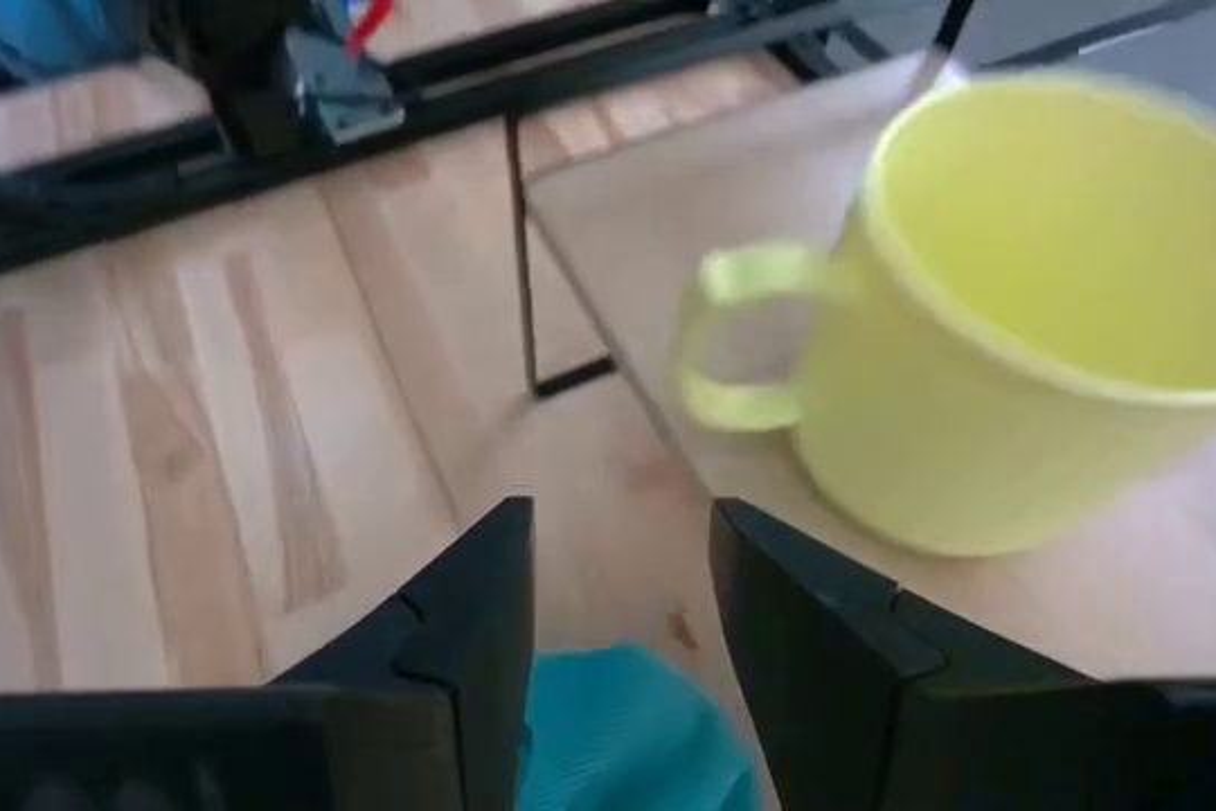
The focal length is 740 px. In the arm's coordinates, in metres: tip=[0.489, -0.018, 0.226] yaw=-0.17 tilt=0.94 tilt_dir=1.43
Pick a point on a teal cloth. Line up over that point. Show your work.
Teal cloth: pixel (631, 744)
Where the gripper would land: (622, 727)
Gap right in the picture ≈ 0.003 m
Gap up in the picture ≈ -0.004 m
Picture right, in the arm's axes = (cos(yaw), sin(yaw)) = (cos(-0.17), sin(-0.17)) = (0.986, -0.169)
Picture up, in the arm's axes = (-sin(yaw), cos(yaw)) = (0.169, 0.986)
Move = gap right × picture right + gap up × picture up = 0.003 × (0.986, -0.169) + (-0.004) × (0.169, 0.986) = (0.002, -0.004) m
New position = tip + move = (0.489, -0.018) + (0.002, -0.004) = (0.491, -0.022) m
Length of the move = √(0.002² + (-0.004)²) = 0.004 m
Lined up before moving (within 0.02 m)? 0.004 < 0.02, so yes
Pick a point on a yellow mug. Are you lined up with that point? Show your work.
Yellow mug: pixel (1052, 282)
Where the gripper would land: (622, 727)
Gap right in the picture ≈ 0.108 m
Gap up in the picture ≈ 0.080 m
Picture right, in the arm's axes = (cos(yaw), sin(yaw)) = (cos(-0.17), sin(-0.17)) = (0.986, -0.169)
Picture up, in the arm's axes = (-sin(yaw), cos(yaw)) = (0.169, 0.986)
Move = gap right × picture right + gap up × picture up = 0.108 × (0.986, -0.169) + 0.080 × (0.169, 0.986) = (0.120, 0.061) m
New position = tip + move = (0.489, -0.018) + (0.120, 0.061) = (0.609, 0.043) m
Length of the move = √(0.120² + 0.061²) = 0.135 m
Lined up (within 0.02 m)? 0.135 ≥ 0.02, so no
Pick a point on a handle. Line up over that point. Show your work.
Handle: pixel (762, 271)
Where the gripper would land: (622, 727)
Gap right in the picture ≈ 0.030 m
Gap up in the picture ≈ 0.067 m
Picture right, in the arm's axes = (cos(yaw), sin(yaw)) = (cos(-0.17), sin(-0.17)) = (0.986, -0.169)
Picture up, in the arm's axes = (-sin(yaw), cos(yaw)) = (0.169, 0.986)
Move = gap right × picture right + gap up × picture up = 0.030 × (0.986, -0.169) + 0.067 × (0.169, 0.986) = (0.041, 0.061) m
New position = tip + move = (0.489, -0.018) + (0.041, 0.061) = (0.530, 0.043) m
Length of the move = √(0.041² + 0.061²) = 0.073 m
Lined up before moving (within 0.02 m)? 0.073 ≥ 0.02, so no
